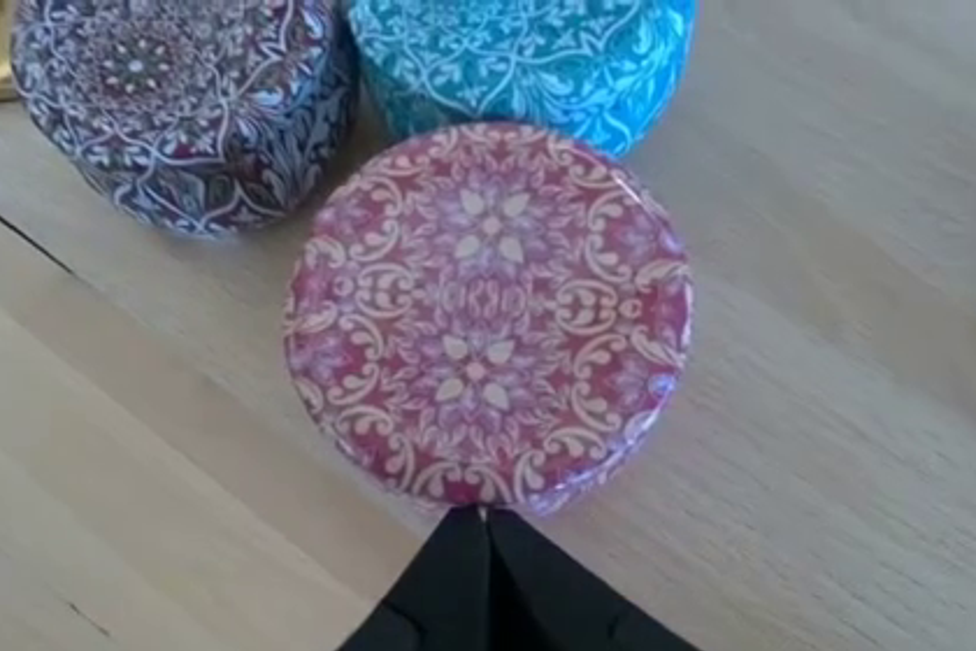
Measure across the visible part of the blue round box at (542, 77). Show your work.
Real span ≈ 5.3 cm
Opposite edges: (366, 77), (677, 77)
Span in pixels = 677 - 366 = 311 px
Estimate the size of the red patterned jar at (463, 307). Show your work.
Real span ≈ 6.1 cm
Opposite edges: (305, 248), (673, 386)
Span in pixels = √((673 - 305)² + (386 - 248)²) = 393 px
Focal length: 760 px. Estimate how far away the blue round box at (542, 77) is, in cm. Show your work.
Distance = focal length · real span / span in pixels = 760 · 5.3 / 311 = 13.0 cm
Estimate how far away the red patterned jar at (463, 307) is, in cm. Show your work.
Distance = focal length · real span / span in pixels = 760 · 6.1 / 393 = 11.8 cm
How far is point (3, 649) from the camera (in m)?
0.303
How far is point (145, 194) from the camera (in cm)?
13.9
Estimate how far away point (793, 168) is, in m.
0.149
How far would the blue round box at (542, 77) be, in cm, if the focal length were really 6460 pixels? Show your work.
Distance = focal length · real span / span in pixels = 6460 · 5.3 / 311 = 110.1 cm
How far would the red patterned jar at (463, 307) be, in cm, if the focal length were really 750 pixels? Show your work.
Distance = focal length · real span / span in pixels = 750 · 6.1 / 393 = 11.6 cm
